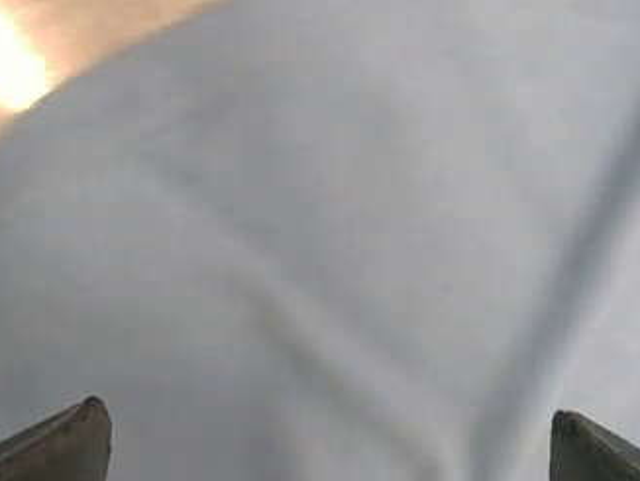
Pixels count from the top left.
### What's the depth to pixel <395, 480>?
27.1 cm

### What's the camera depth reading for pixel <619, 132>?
30.1 cm

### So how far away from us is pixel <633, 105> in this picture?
30.3 cm

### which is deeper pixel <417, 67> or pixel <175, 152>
pixel <417, 67>

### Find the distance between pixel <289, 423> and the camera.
24.8 cm

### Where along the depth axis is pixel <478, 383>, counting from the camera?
28.4 cm

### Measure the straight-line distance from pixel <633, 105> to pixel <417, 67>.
10.3 cm

